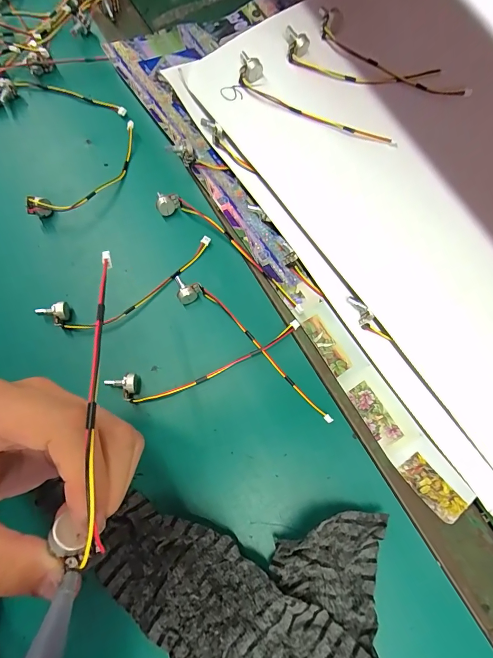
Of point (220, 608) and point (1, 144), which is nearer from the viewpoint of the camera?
point (220, 608)

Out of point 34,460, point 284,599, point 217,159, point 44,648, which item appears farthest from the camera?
point 217,159

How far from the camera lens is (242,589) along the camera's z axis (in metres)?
0.251

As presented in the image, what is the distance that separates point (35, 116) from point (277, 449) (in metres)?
0.419

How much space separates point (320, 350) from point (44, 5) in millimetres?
519

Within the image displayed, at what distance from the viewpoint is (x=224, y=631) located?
9.50 inches

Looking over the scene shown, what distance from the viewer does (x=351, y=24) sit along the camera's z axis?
337mm

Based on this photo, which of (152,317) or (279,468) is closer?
(279,468)

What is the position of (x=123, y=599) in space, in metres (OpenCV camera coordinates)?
(-0.088, 0.193, 0.249)

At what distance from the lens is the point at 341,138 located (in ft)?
1.028

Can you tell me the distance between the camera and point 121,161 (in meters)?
0.346

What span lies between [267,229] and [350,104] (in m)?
0.154

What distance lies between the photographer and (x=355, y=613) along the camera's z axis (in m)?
0.245

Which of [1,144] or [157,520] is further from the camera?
[1,144]

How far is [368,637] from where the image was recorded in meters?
0.246

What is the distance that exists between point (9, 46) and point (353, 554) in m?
0.572

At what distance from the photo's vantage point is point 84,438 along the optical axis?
0.426 ft

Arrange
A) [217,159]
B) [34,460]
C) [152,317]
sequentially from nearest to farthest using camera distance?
[34,460], [152,317], [217,159]

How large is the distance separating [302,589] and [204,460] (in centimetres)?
11.5

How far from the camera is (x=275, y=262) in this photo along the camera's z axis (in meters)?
0.316

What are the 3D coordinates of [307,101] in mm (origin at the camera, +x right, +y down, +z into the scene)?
(60, -224, 342)

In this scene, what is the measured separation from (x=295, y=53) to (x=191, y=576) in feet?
1.465

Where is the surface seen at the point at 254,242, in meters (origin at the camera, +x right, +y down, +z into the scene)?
(0.007, -0.079, 0.318)
